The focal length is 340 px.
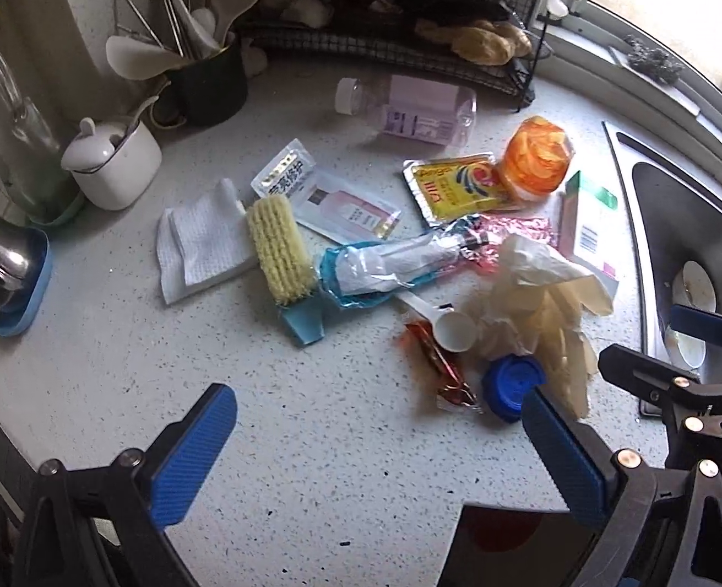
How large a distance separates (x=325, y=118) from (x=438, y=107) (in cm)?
11.7

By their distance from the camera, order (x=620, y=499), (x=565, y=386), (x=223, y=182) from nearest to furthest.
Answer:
(x=620, y=499) < (x=565, y=386) < (x=223, y=182)

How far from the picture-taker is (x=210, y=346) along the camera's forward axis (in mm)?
222

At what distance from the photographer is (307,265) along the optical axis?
0.717ft

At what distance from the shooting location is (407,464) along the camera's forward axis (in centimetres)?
19.5

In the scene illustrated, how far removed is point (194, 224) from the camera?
0.828ft

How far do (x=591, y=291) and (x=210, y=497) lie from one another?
0.933 ft

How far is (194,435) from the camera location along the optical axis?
8.1 centimetres

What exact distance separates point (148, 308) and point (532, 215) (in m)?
0.34

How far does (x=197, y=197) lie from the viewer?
0.27 metres

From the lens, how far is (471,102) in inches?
10.44

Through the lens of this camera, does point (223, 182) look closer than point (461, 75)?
Yes

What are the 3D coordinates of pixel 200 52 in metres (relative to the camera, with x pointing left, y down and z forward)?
(0.166, -0.241, 0.244)

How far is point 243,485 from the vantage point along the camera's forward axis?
186 millimetres

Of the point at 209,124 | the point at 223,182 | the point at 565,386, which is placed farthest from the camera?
the point at 209,124

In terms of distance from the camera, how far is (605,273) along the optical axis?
8.84 inches

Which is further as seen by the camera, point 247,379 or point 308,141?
point 308,141

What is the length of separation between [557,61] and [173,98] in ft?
1.71

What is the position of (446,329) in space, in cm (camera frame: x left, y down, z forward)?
(-5.7, 2.4, 21.8)

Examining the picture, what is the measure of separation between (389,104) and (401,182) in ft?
0.29

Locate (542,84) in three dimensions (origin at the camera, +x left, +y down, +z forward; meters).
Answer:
(-0.267, -0.311, 0.371)

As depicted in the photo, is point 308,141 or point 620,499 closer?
point 620,499

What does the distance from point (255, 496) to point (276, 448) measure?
0.124 ft
